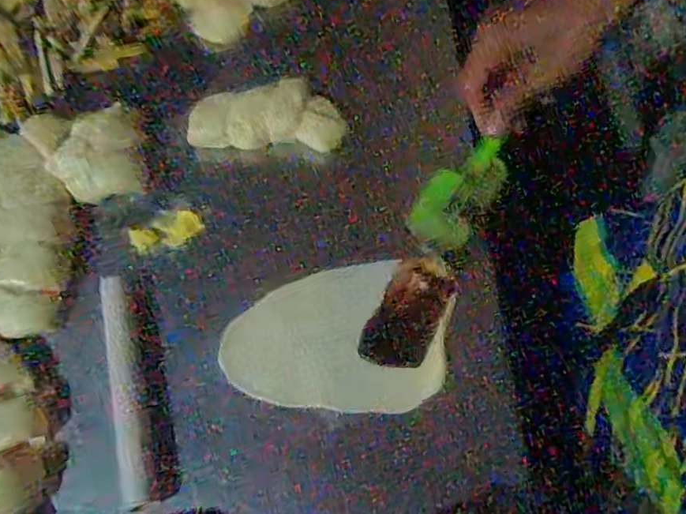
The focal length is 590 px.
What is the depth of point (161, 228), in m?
0.48
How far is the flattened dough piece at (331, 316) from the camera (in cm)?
45.3
